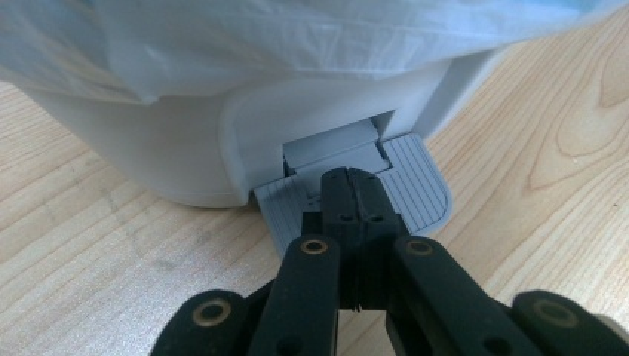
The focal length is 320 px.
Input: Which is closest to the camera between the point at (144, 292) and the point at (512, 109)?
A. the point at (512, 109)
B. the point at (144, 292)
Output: B
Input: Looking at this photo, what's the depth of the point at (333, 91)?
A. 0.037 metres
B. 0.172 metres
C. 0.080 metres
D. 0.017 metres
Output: C
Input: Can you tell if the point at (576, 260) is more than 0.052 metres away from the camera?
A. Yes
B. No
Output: A
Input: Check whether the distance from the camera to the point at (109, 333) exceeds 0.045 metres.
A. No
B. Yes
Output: B
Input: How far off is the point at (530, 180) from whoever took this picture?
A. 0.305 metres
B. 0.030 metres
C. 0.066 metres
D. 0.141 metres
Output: D
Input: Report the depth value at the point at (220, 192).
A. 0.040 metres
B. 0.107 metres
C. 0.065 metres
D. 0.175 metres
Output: B
